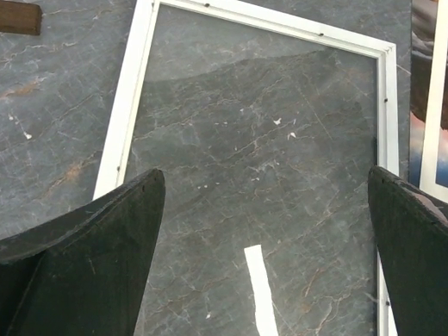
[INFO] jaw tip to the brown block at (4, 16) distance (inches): 15
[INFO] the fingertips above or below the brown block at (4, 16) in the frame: below
